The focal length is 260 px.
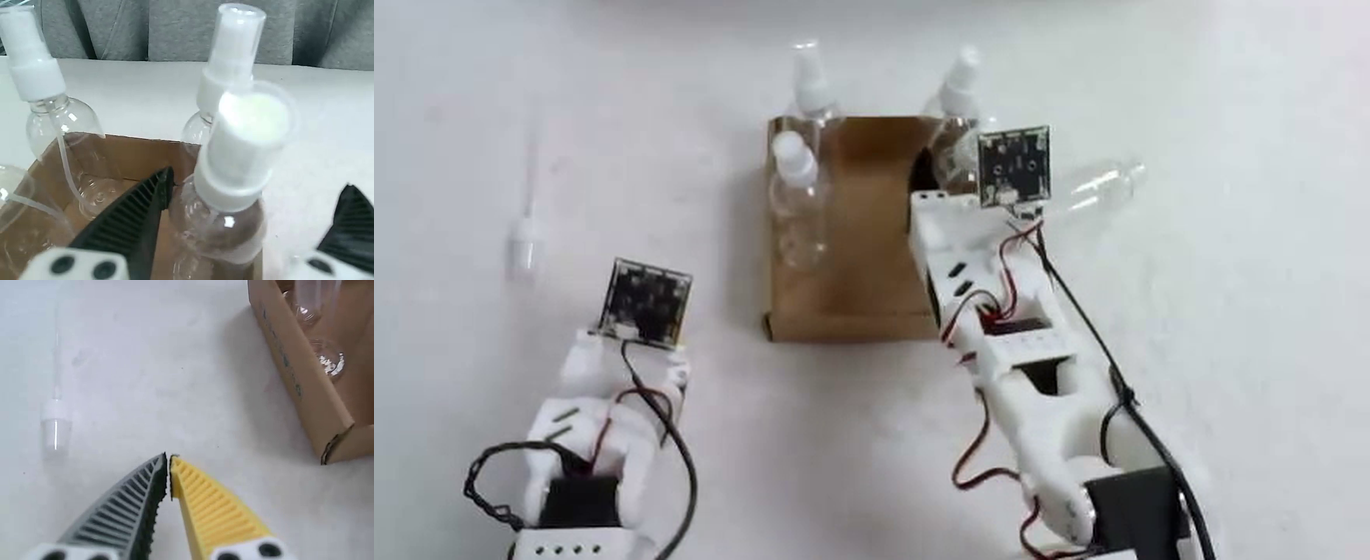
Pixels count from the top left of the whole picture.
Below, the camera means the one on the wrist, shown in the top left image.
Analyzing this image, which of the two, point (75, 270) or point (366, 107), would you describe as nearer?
point (75, 270)

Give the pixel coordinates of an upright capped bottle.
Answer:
(233, 146)

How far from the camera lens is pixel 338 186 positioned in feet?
0.830

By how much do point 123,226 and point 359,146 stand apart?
0.289 metres

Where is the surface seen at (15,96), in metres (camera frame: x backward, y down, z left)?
(-0.370, -0.061, 0.246)

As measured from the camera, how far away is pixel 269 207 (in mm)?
242

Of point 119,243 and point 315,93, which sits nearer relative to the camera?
point 119,243

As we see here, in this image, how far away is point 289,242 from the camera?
0.710 feet

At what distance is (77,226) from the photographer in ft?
0.754

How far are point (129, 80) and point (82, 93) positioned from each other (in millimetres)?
70

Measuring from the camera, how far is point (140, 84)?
39.1 centimetres

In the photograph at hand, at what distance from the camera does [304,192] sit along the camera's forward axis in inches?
9.68

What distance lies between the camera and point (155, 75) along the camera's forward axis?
1.328ft

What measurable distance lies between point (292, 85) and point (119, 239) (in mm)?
351

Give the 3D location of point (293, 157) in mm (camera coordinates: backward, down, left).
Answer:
(-278, 18, -107)

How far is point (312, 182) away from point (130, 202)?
0.206 m

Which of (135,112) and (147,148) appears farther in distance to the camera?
(135,112)

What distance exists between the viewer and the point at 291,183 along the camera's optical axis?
0.834 feet
